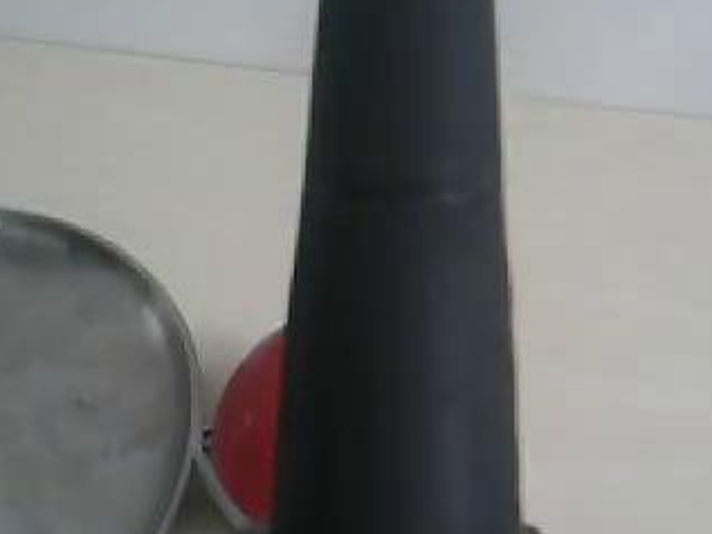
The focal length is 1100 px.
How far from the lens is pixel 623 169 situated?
0.502 metres

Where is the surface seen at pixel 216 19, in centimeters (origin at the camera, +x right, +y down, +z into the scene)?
(-7.0, -12.5, 56.2)

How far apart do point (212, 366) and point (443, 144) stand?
35.2cm

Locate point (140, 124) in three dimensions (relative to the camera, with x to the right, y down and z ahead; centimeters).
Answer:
(-10.7, -7.1, 55.6)

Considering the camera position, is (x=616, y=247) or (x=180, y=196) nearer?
(x=616, y=247)

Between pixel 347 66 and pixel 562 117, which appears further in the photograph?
pixel 562 117

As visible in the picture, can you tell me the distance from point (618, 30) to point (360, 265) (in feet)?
1.430

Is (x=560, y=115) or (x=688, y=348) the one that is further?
(x=560, y=115)

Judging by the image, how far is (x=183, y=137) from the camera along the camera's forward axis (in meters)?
0.547

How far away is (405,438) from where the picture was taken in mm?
84

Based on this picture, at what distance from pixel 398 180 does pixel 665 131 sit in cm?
45.0

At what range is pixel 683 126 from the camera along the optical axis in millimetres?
518

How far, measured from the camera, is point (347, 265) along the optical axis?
0.092 m

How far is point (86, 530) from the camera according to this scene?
0.386 m

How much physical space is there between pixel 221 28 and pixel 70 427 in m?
0.238

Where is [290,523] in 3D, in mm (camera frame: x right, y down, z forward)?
(-5, 20, 85)

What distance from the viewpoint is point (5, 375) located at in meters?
0.440

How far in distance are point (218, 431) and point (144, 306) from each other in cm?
10.6

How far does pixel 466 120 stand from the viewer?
0.328 feet

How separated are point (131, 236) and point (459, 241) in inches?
16.51

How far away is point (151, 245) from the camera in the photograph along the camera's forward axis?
494mm

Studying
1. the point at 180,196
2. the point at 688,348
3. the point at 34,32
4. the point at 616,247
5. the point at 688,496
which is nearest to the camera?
the point at 688,496

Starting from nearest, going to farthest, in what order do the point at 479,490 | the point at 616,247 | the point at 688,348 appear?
the point at 479,490, the point at 688,348, the point at 616,247
